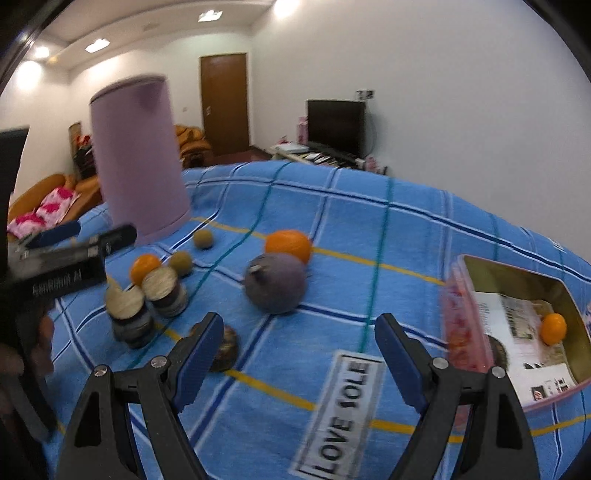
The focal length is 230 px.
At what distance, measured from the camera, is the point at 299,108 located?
2.220 metres

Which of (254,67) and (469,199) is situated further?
(254,67)

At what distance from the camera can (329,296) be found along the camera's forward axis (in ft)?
0.652

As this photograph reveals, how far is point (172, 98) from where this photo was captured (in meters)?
2.771

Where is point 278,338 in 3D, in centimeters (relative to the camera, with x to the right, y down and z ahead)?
(-1.5, 6.3, 16.4)

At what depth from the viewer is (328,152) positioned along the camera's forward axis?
179.0 centimetres

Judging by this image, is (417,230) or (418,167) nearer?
(417,230)

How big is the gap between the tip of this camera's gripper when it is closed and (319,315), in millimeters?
56

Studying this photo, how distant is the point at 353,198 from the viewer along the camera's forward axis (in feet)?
0.881

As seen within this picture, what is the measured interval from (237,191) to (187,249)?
116 mm

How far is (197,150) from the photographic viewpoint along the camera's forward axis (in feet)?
8.879

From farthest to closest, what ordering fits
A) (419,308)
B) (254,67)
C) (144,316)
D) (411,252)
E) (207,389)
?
(254,67), (411,252), (419,308), (144,316), (207,389)

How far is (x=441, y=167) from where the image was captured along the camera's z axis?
1.076 meters

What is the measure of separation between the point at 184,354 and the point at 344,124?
5.992 feet

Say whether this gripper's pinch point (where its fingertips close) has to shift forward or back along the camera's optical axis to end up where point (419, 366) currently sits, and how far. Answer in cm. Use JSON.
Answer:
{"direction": "back", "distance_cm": 6.2}

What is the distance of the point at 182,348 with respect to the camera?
77mm

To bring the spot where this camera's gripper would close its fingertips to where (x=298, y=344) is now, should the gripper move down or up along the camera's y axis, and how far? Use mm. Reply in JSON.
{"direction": "down", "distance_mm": 30}

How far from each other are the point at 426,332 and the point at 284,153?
7.082 ft

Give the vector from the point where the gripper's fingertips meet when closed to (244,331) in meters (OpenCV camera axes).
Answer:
(-0.043, 0.024, 0.038)

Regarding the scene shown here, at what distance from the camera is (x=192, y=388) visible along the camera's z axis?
0.223ft

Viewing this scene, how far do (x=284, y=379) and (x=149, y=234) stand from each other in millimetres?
258

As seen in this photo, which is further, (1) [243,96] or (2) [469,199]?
(1) [243,96]

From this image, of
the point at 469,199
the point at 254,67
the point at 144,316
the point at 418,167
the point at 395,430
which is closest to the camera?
the point at 395,430

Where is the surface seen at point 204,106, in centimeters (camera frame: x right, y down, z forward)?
(-167.7, -264.7, 316.0)

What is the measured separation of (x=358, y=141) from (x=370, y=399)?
167.5 centimetres

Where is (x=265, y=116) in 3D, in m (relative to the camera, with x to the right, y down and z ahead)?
(-0.523, -2.212, 3.119)

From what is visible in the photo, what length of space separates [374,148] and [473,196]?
837 mm
